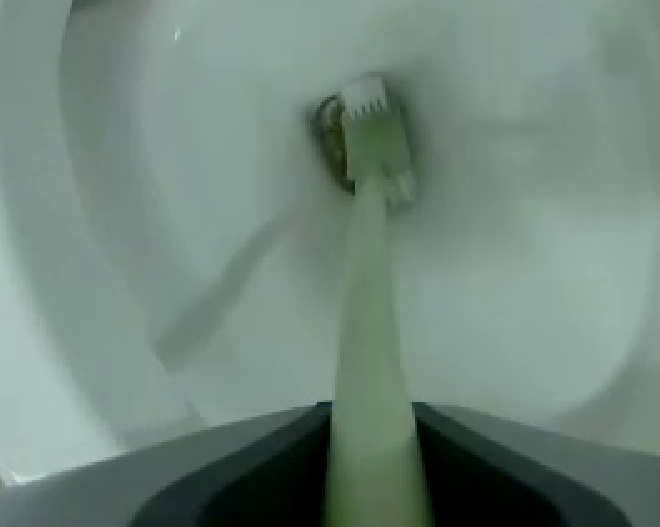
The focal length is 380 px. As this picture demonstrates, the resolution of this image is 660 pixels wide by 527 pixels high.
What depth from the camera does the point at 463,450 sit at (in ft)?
0.254

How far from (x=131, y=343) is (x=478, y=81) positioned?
0.871 feet

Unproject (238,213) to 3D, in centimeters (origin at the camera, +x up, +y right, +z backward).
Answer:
(3.1, -5.7, -23.2)

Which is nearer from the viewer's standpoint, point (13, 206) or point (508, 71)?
point (13, 206)

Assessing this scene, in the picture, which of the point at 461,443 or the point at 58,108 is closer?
the point at 461,443

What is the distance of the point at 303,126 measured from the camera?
0.293 metres

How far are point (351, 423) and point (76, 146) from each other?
14.9 centimetres

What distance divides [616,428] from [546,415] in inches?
1.49

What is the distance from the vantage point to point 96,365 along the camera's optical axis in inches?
3.58

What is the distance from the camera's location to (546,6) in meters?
0.187

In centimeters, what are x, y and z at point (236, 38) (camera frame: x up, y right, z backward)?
(14.5, -6.4, -21.9)

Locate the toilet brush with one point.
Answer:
(373, 345)

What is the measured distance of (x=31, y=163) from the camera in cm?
9.8

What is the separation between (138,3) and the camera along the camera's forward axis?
0.174 meters

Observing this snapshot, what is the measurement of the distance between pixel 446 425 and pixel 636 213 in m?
0.176

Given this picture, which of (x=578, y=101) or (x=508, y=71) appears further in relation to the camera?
(x=508, y=71)

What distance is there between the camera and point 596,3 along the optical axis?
16.0 cm

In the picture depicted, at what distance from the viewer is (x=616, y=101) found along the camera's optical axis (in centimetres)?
17.0
